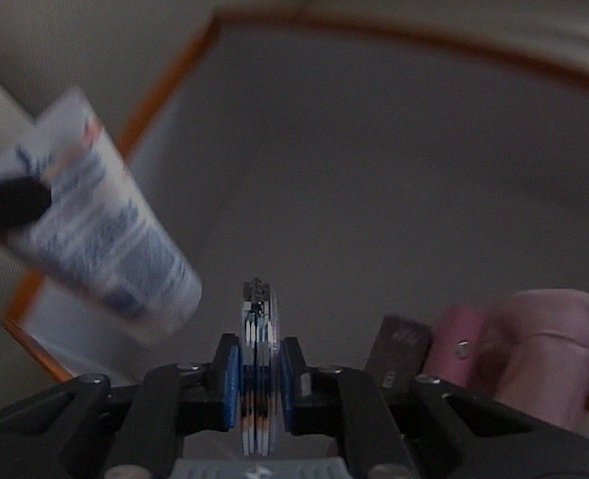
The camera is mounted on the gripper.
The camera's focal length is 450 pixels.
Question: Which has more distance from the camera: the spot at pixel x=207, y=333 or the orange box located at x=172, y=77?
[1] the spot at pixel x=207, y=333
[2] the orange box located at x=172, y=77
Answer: [1] the spot at pixel x=207, y=333

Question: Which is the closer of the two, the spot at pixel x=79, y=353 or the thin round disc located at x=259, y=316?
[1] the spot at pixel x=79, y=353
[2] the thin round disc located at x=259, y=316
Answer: [2] the thin round disc located at x=259, y=316

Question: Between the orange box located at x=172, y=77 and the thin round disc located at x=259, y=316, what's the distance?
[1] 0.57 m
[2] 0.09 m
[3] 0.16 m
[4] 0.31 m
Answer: [3] 0.16 m

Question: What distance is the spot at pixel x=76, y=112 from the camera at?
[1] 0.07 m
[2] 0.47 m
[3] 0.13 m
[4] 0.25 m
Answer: [3] 0.13 m

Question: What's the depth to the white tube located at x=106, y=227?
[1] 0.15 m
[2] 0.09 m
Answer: [1] 0.15 m

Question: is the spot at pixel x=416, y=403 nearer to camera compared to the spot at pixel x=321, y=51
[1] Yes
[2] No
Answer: [1] Yes

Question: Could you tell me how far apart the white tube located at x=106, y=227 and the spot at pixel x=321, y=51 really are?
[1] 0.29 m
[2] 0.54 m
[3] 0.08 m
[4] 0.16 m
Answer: [4] 0.16 m

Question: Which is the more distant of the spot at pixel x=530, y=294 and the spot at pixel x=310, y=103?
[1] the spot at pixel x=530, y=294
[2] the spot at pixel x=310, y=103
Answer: [2] the spot at pixel x=310, y=103

